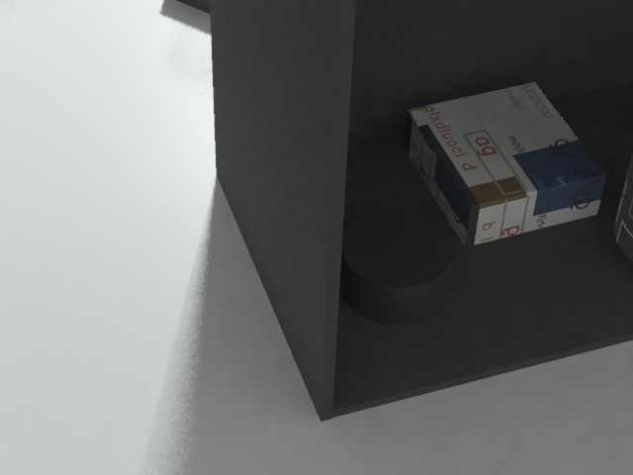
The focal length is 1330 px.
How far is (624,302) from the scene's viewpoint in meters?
0.620

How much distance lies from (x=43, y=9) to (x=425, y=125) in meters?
0.257

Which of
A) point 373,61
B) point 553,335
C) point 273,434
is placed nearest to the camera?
point 273,434

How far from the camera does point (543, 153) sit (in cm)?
65.2

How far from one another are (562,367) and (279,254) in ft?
0.453

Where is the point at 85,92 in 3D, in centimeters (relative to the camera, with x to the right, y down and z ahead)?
(-12.7, -8.0, 72.8)

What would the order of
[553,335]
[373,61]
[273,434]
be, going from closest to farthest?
1. [273,434]
2. [553,335]
3. [373,61]

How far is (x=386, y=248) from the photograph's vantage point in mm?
605

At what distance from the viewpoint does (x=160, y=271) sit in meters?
0.633

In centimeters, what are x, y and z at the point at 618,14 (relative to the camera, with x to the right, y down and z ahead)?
(15.9, -11.7, 69.8)

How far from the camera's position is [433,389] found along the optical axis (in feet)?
1.919

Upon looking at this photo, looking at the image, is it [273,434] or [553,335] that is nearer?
[273,434]

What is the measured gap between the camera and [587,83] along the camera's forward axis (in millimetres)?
727

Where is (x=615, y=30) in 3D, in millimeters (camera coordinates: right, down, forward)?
(159, -110, 706)

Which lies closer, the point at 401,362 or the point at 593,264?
the point at 401,362

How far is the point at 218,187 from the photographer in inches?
26.62

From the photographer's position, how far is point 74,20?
30.49 inches

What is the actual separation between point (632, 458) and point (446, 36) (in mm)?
233

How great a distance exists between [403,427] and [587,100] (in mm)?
246

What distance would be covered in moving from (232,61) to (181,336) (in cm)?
12.7

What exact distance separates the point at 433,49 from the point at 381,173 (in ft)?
0.223

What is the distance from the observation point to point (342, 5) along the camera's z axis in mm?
420

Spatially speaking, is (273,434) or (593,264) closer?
(273,434)
